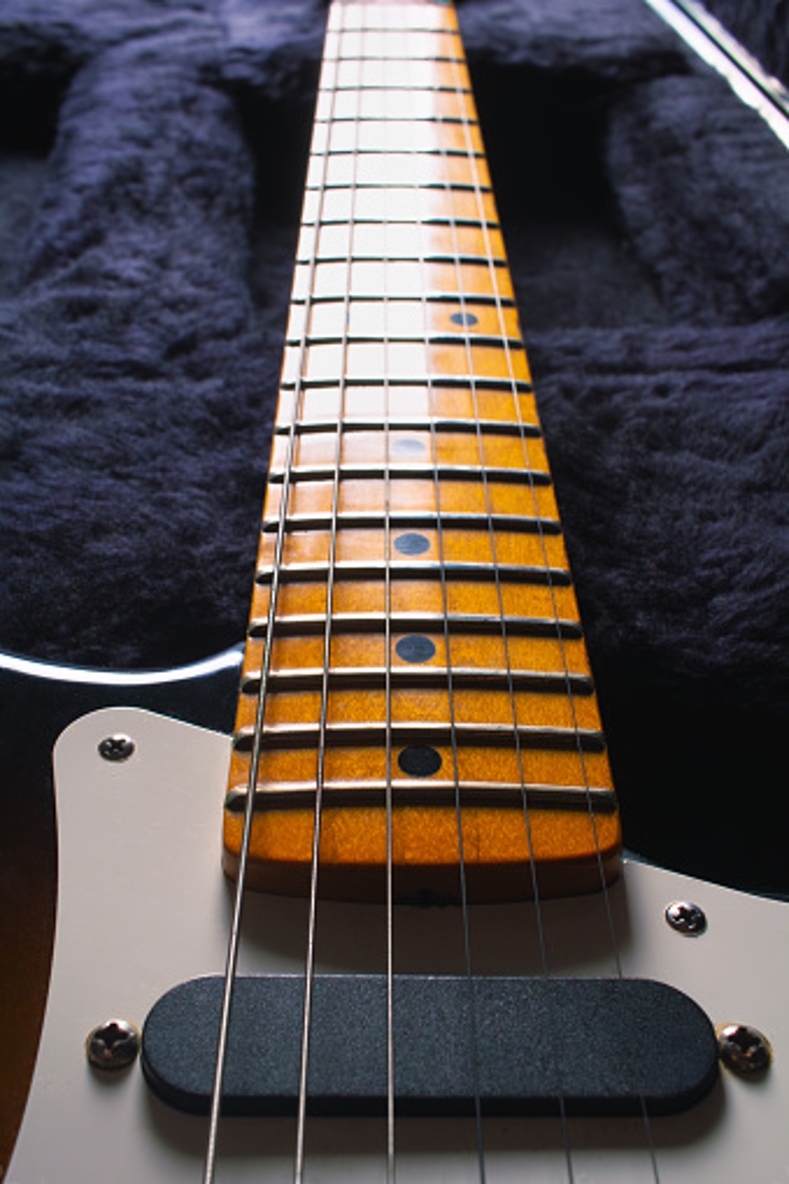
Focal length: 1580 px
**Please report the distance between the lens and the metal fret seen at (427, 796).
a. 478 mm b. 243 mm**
b

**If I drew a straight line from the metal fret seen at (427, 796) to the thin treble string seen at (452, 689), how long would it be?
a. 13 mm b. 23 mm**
b

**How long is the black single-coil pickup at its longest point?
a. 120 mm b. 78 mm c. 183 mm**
b

